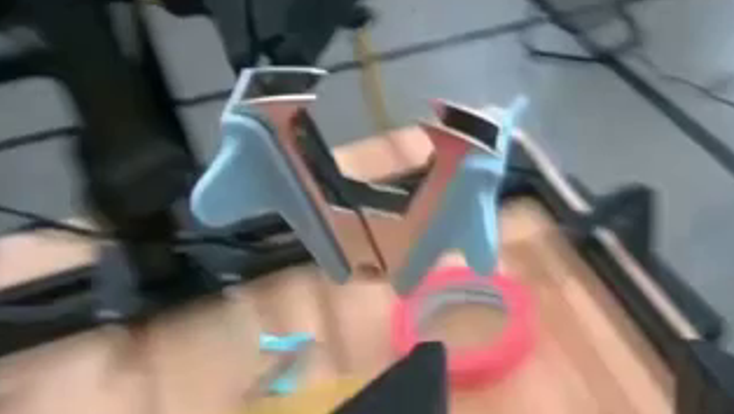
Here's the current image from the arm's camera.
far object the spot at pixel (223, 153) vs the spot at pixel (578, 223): The spot at pixel (578, 223).
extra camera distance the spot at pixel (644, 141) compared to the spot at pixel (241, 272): 1578 millimetres.
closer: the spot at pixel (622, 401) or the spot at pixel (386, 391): The spot at pixel (386, 391).
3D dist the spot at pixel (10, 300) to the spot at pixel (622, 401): 559 millimetres.
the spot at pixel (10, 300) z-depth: 756 millimetres.
